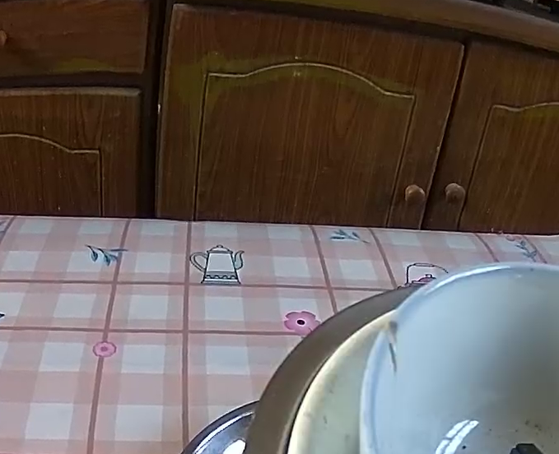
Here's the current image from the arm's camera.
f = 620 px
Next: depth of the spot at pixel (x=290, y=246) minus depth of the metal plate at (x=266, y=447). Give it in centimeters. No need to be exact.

53cm.

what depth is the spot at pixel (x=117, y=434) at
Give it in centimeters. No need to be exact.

40cm.

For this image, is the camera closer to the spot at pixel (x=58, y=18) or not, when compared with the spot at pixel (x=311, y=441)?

No.

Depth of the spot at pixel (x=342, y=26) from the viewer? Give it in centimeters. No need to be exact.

73cm.

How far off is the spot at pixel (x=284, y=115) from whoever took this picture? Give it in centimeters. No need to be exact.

77cm.

